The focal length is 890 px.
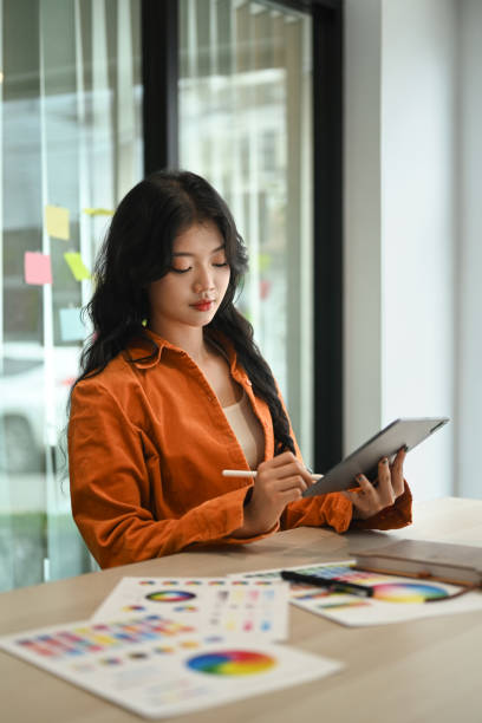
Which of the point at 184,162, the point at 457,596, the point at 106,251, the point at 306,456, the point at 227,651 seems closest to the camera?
the point at 227,651

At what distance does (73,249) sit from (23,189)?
20 centimetres

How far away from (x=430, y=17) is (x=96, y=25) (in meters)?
1.41

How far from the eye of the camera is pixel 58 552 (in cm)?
227

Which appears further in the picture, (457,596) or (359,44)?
(359,44)

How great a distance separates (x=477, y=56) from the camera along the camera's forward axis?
3.33 m

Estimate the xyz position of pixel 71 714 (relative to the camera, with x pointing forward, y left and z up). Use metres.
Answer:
(0.68, 0.13, -0.27)

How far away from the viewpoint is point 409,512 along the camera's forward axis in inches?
56.0

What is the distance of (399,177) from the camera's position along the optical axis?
3.04m

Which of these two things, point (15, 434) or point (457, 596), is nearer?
point (457, 596)

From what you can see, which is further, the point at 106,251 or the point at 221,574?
the point at 106,251

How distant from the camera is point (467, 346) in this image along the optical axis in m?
3.38

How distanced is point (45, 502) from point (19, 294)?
53cm

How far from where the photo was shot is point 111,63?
2389 mm

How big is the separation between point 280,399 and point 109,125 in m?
1.09

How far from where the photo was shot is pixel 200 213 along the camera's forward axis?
58.4 inches

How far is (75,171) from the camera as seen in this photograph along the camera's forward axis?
2.30 m

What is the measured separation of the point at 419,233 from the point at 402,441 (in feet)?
6.39

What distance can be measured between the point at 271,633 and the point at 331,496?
63cm

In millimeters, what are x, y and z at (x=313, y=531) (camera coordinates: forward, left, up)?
(1438, -118, -275)

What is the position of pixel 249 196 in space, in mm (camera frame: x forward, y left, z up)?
(2869, -29, 534)

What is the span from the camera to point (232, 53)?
277cm

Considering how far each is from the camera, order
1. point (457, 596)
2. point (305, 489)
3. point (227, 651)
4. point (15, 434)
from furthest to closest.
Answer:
point (15, 434)
point (305, 489)
point (457, 596)
point (227, 651)
